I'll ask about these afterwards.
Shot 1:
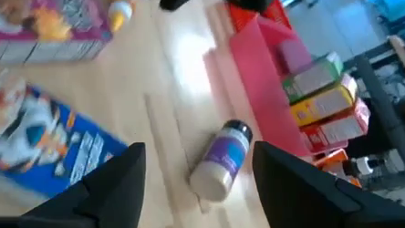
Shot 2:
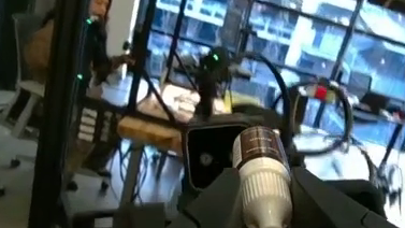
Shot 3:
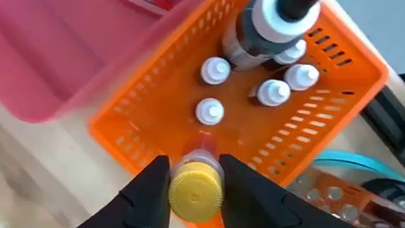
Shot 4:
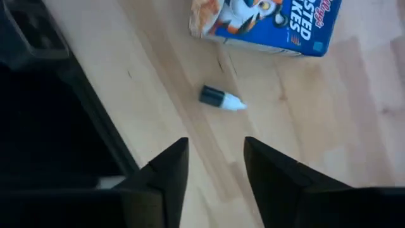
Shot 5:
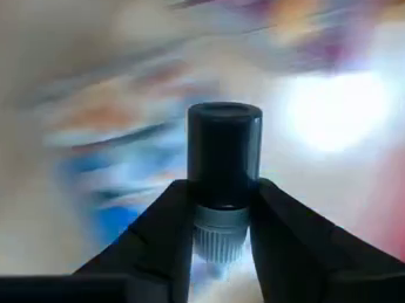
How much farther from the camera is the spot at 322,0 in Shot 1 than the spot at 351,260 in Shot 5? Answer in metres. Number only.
3.615
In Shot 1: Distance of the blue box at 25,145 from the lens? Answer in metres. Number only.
0.203
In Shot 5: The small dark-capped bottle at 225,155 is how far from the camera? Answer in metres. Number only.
0.094
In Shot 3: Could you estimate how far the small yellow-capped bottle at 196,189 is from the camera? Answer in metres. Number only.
0.085
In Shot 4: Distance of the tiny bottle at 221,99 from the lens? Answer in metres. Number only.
0.207
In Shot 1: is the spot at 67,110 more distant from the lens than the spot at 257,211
no
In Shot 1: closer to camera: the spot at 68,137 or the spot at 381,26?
spot at 68,137
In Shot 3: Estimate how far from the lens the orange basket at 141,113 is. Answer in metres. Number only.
0.229
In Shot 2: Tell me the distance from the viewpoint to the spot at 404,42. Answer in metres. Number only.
4.090
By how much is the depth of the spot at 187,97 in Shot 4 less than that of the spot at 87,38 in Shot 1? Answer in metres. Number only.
0.057
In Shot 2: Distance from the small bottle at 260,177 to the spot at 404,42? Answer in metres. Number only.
4.782
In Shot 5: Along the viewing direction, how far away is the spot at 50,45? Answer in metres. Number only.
0.171
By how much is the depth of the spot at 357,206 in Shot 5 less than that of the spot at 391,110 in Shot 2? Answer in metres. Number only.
3.876
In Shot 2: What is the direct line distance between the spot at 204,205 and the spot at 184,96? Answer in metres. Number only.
2.301
